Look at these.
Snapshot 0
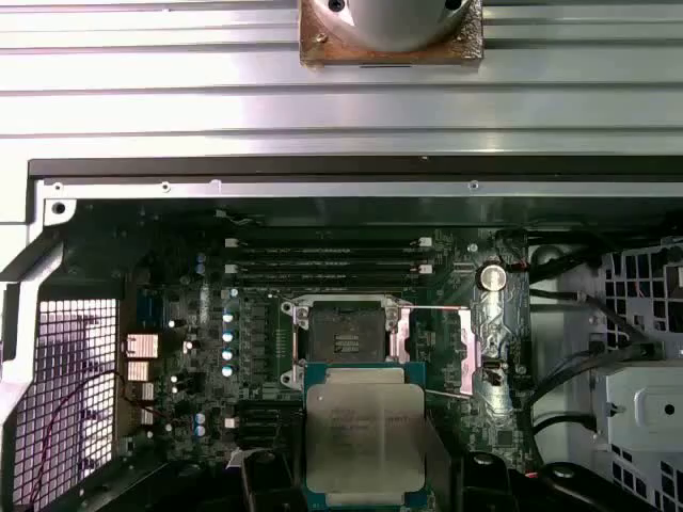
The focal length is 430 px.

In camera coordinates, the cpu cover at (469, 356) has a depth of 323 mm.
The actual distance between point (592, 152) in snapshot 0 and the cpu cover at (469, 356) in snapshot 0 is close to 205 mm.
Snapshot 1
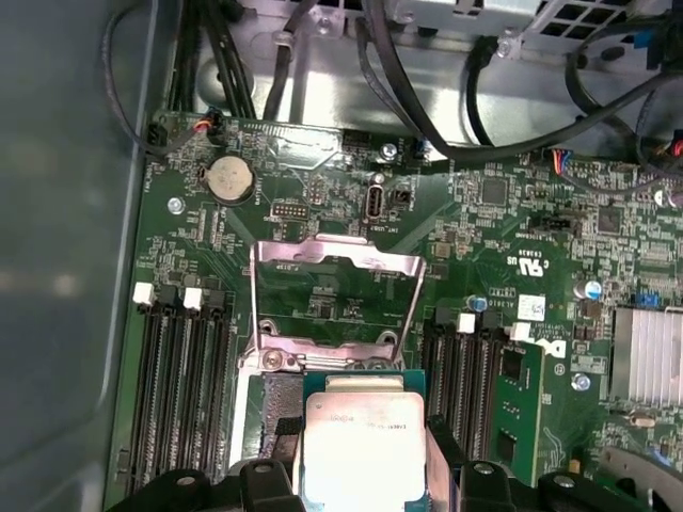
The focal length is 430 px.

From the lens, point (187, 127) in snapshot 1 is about 195 mm away.
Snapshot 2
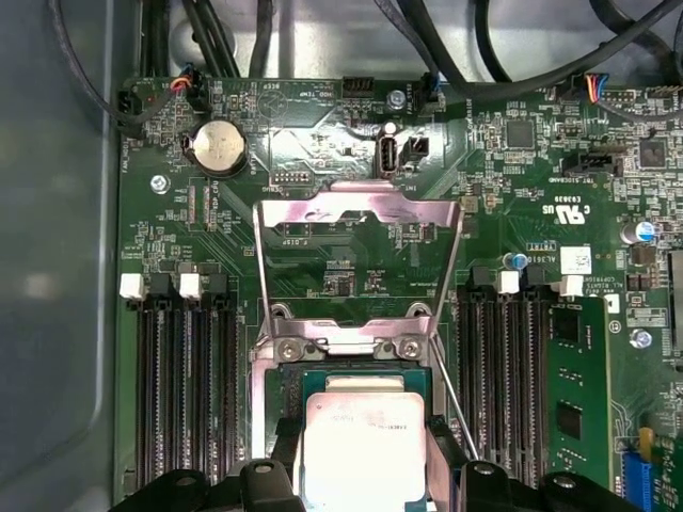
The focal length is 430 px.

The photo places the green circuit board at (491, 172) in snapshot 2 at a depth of 174 mm.
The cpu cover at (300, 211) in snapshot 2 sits 119 mm from the camera.
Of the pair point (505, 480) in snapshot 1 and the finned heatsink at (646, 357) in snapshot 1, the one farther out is the finned heatsink at (646, 357) in snapshot 1.
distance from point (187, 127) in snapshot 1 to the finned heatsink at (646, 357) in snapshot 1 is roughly 233 mm
